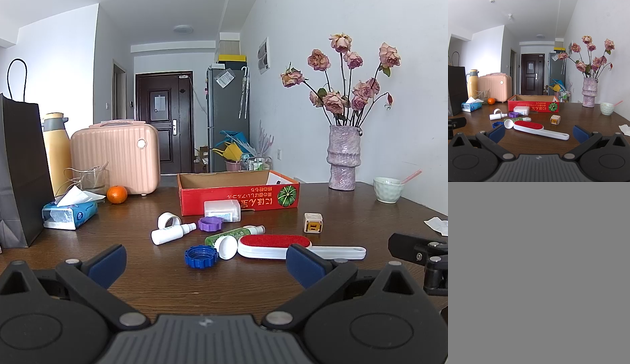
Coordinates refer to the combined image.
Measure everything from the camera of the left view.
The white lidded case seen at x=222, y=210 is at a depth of 57.2 centimeters.
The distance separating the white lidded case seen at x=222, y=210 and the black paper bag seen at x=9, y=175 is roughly 47.0 centimeters.
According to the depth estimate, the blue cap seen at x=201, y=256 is 40.6 centimeters from the camera.
